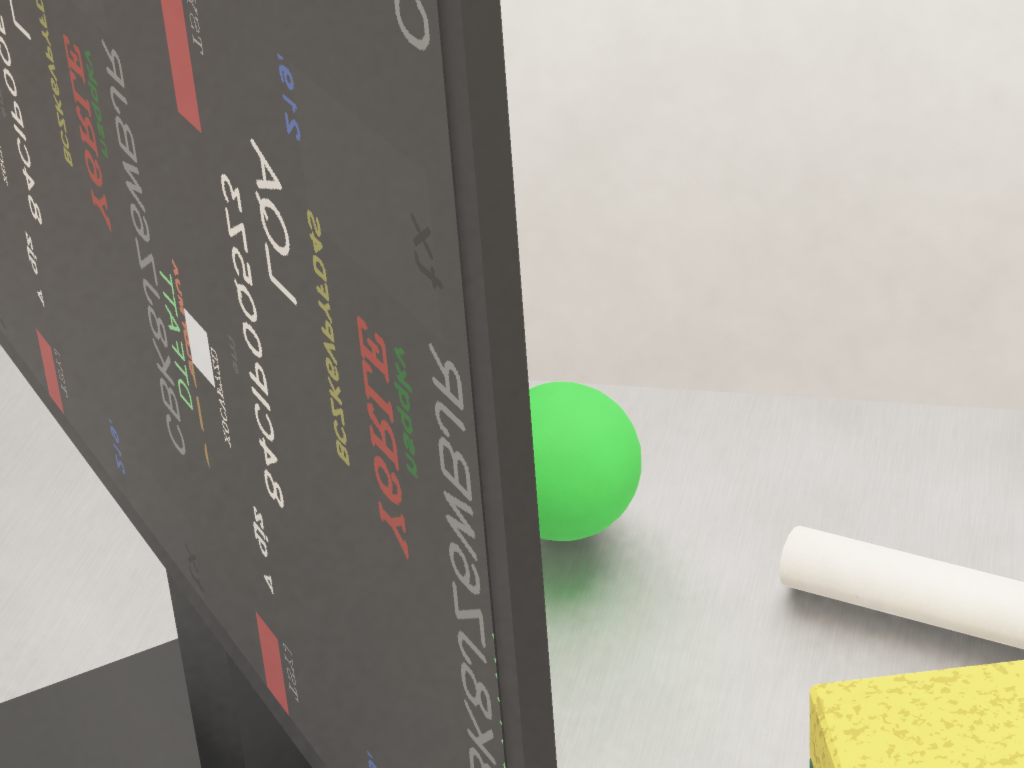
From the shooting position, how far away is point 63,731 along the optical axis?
2.885 feet

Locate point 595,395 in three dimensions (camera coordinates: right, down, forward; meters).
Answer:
(0.034, 0.005, 0.959)

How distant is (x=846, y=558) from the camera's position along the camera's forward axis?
0.917m

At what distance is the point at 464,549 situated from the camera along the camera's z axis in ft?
1.647

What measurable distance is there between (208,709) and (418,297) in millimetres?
369

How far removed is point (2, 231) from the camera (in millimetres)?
829

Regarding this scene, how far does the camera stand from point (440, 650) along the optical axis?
1.762ft

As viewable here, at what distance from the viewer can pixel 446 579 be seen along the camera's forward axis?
0.518m

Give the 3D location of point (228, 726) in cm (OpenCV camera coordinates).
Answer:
(-9.7, 11.7, 79.4)

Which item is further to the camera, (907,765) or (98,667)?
(98,667)

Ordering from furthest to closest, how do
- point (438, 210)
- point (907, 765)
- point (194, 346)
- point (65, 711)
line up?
point (65, 711), point (907, 765), point (194, 346), point (438, 210)

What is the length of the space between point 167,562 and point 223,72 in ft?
0.823

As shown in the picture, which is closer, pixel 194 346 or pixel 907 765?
pixel 194 346

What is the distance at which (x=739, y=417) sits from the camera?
1054 mm

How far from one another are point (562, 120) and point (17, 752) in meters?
0.474

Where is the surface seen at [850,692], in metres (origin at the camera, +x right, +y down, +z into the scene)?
(0.120, 0.109, 0.822)

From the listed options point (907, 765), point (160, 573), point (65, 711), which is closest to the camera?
point (907, 765)

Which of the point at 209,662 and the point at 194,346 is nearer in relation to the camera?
the point at 194,346

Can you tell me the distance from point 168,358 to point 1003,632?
372 millimetres

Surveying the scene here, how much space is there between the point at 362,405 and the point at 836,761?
0.322 meters

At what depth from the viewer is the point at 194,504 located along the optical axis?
701mm

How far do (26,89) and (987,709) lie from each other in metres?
0.387

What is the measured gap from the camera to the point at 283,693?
2.216 feet
